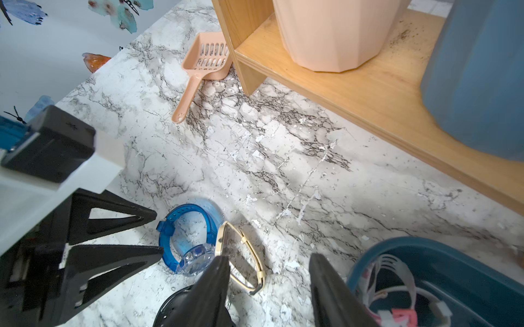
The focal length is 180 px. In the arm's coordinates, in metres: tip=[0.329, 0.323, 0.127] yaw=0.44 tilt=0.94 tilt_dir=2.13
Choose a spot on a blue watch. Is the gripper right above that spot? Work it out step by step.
Blue watch: pixel (197, 258)
Spot straight below the gripper: (281, 264)
Error right in the picture ≈ -0.081 m
Error up in the picture ≈ 0.004 m
Picture right, in the arm's axes = (cos(yaw), sin(yaw)) = (cos(0.44), sin(0.44)) = (0.905, 0.426)
Picture up, in the arm's axes = (-sin(yaw), cos(yaw)) = (-0.426, 0.905)
Move = error right × picture right + error up × picture up = -0.081 × (0.905, 0.426) + 0.004 × (-0.426, 0.905) = (-0.075, -0.031) m
Target = tip + move = (0.329, 0.323) + (-0.075, -0.031) = (0.254, 0.292) m
Length of the move = √((-0.075)² + (-0.031)²) = 0.081 m
Lined up (within 0.02 m)? 0.081 ≥ 0.02, so no
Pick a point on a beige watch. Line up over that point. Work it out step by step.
Beige watch: pixel (259, 266)
Spot straight below the gripper: (281, 264)
Error right in the picture ≈ -0.021 m
Error up in the picture ≈ -0.002 m
Picture right, in the arm's axes = (cos(yaw), sin(yaw)) = (cos(0.44), sin(0.44)) = (0.905, 0.426)
Picture up, in the arm's axes = (-sin(yaw), cos(yaw)) = (-0.426, 0.905)
Move = error right × picture right + error up × picture up = -0.021 × (0.905, 0.426) + (-0.002) × (-0.426, 0.905) = (-0.018, -0.011) m
Target = tip + move = (0.329, 0.323) + (-0.018, -0.011) = (0.311, 0.312) m
Length of the move = √((-0.018)² + (-0.011)²) = 0.021 m
Lined up before the move (within 0.02 m)? 0.021 ≥ 0.02, so no
